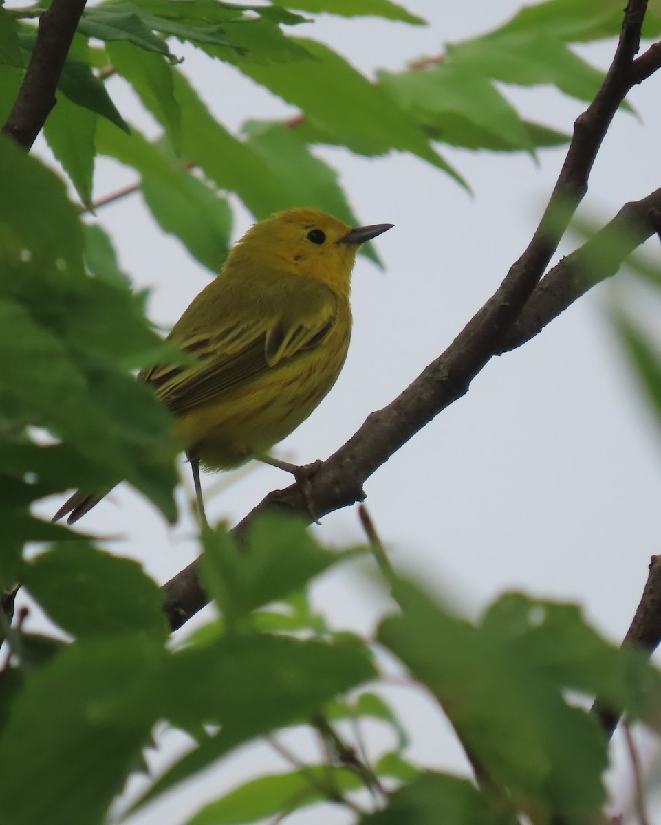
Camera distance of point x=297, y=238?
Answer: About 0.524 metres.
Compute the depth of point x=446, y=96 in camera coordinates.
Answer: About 0.337 metres.
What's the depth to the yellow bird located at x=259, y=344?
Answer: About 0.444 metres.
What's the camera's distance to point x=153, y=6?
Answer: About 0.278 metres.
